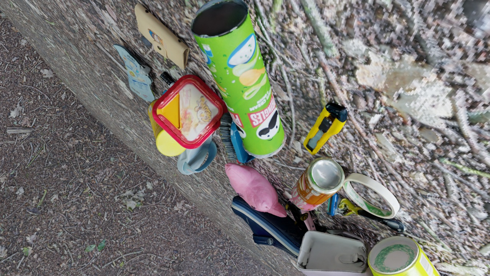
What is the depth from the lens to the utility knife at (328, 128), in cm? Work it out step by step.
Edges: (340, 105), (311, 154)
True size parallel to the image plane ≈ 7.7 cm
Size in the image = √((340 - 311)² + (154 - 105)²) = 57 px
Focal length ≈ 350 px
Distance = focal length · true size / size in the image = 350 · 7.7 / 57 = 47.3 cm
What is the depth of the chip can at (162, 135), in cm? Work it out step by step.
Edges: (149, 104), (179, 155)
True size parallel to the image plane ≈ 14.3 cm
Size in the image = √((179 - 149)² + (155 - 104)²) = 59 px
Distance = focal length · true size / size in the image = 350 · 14.3 / 59 = 84.8 cm
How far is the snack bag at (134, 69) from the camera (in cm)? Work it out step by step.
Edges: (114, 44), (152, 101)
True size parallel to the image plane ≈ 17.6 cm
Size in the image = √((152 - 114)² + (101 - 44)²) = 69 px
Distance = focal length · true size / size in the image = 350 · 17.6 / 69 = 89.3 cm
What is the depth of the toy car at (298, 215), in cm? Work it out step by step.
Edges: (289, 199), (310, 230)
True size parallel to the image plane ≈ 8.5 cm
Size in the image = √((310 - 289)² + (230 - 199)²) = 37 px
Distance = focal length · true size / size in the image = 350 · 8.5 / 37 = 80.4 cm
